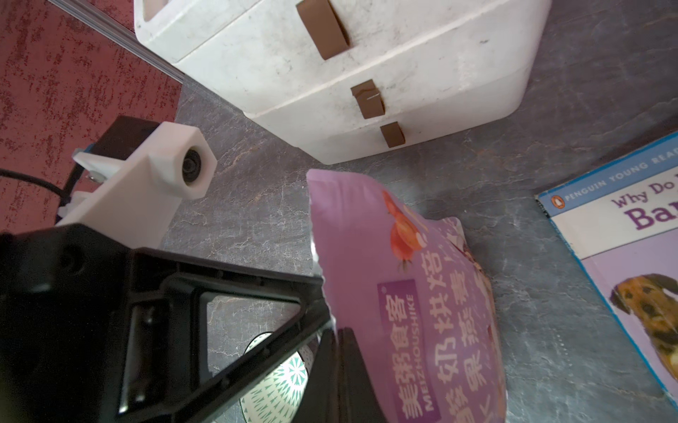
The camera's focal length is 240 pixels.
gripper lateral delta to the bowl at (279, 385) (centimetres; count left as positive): 8
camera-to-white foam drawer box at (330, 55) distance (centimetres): 17
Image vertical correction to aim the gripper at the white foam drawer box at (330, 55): up
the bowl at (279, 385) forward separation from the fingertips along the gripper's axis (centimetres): 13
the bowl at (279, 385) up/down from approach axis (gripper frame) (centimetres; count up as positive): -27
